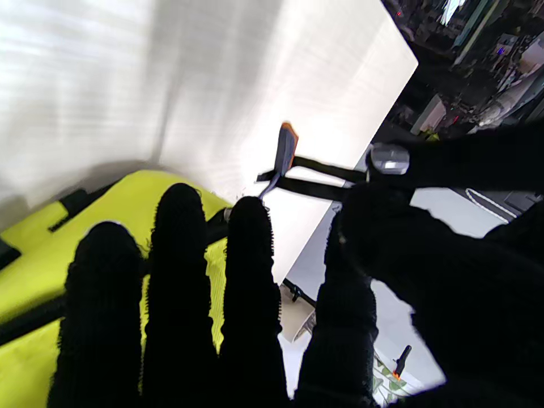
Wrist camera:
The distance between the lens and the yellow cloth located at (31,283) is 12.2 cm.
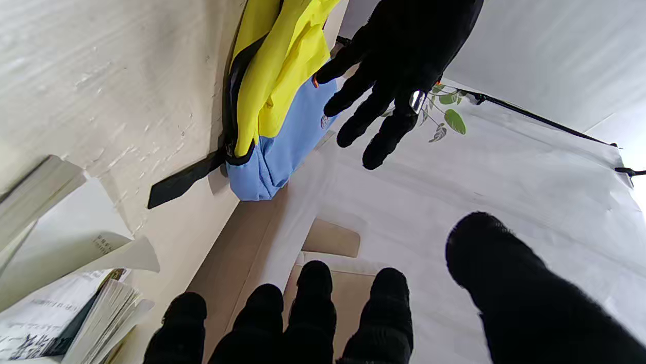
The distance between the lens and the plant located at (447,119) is 101.0 cm.
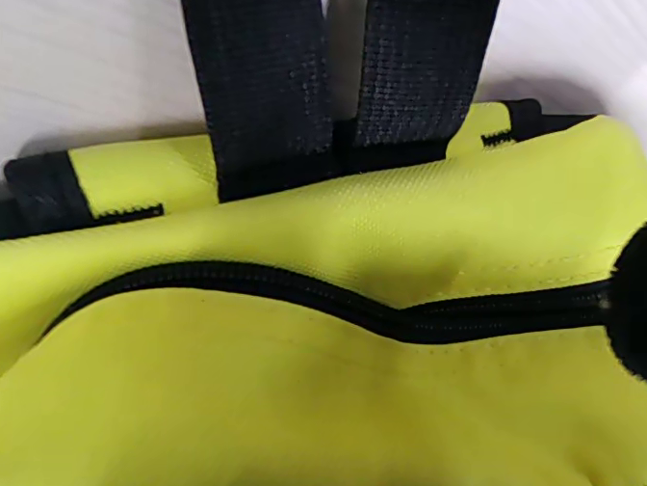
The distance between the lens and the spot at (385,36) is 9.9 cm.
